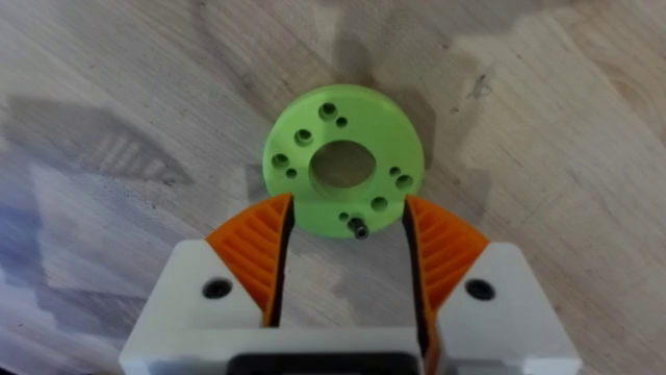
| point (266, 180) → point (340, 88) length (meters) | 0.07 |
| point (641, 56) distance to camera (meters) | 0.20 |
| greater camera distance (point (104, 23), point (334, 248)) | point (334, 248) |
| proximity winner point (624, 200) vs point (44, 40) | point (44, 40) |
